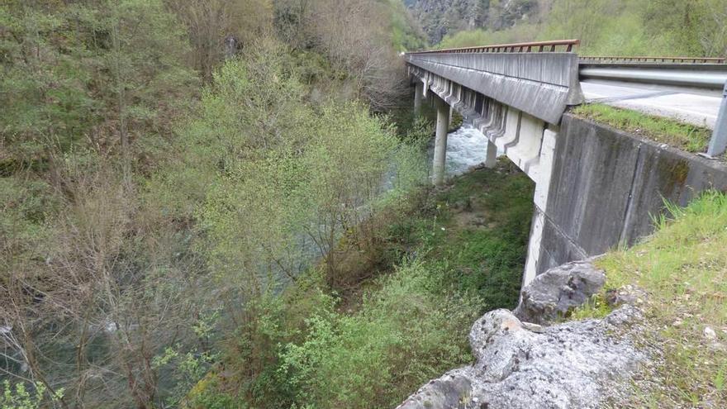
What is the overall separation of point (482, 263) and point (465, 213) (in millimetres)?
5258

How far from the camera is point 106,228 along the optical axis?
411 inches

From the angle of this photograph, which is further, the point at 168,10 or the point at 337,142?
the point at 168,10

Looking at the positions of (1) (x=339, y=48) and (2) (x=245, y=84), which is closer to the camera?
(2) (x=245, y=84)

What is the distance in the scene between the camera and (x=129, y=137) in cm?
1784

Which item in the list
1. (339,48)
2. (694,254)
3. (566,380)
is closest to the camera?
(566,380)

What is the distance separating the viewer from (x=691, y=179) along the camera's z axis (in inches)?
128

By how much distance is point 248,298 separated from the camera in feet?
35.8

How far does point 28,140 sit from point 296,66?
19162 millimetres

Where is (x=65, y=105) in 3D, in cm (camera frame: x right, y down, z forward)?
(-1192, -397, 1511)

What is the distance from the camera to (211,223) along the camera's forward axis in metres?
11.3

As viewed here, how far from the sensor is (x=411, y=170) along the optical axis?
17156mm

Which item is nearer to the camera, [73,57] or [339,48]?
[73,57]

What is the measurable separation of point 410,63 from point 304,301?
35.6m

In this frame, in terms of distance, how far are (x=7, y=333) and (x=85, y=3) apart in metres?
13.4

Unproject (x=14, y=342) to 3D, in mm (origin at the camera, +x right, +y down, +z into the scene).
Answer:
(-7631, 3016, 8250)

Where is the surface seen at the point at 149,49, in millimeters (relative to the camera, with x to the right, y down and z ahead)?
(-10018, -7286, 17703)

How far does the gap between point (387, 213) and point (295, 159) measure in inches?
174

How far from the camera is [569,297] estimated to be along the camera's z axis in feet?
9.82

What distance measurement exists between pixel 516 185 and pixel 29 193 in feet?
70.0

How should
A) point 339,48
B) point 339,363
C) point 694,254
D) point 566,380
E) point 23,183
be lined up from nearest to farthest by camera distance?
point 566,380, point 694,254, point 339,363, point 23,183, point 339,48

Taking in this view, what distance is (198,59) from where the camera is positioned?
969 inches

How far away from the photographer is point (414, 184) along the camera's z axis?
17703 millimetres
